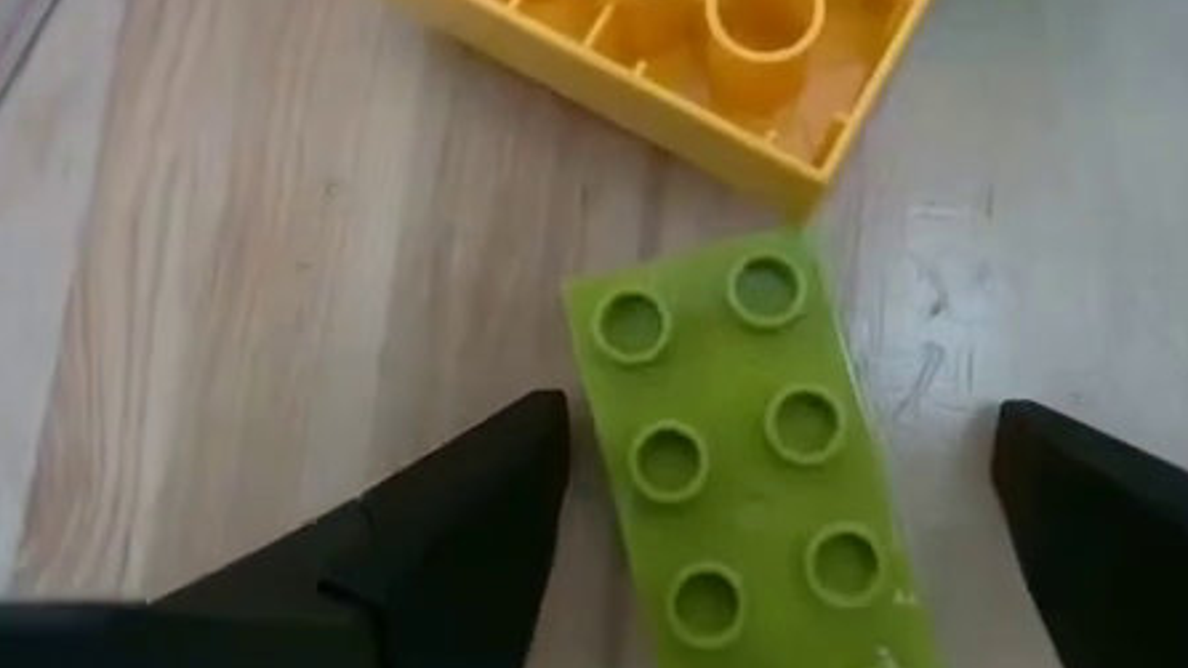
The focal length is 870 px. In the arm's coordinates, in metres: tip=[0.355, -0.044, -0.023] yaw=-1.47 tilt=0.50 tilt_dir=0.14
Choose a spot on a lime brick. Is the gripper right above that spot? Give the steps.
Lime brick: at (741, 477)
Where the gripper would land: (785, 429)
Gap right in the picture ≈ -0.006 m
Gap up in the picture ≈ -0.003 m
Picture right, in the arm's axes = (cos(yaw), sin(yaw)) = (cos(-1.47), sin(-1.47)) = (0.101, -0.995)
Picture up, in the arm's axes = (-sin(yaw), cos(yaw)) = (0.995, 0.101)
Move = gap right × picture right + gap up × picture up = -0.006 × (0.101, -0.995) + (-0.003) × (0.995, 0.101) = (-0.004, 0.006) m
Goal = tip + move = (0.355, -0.044) + (-0.004, 0.006) = (0.351, -0.038) m
Distance to move = √((-0.004)² + 0.006²) = 0.007 m
Lined up (within 0.02 m)? 0.007 < 0.02, so yes
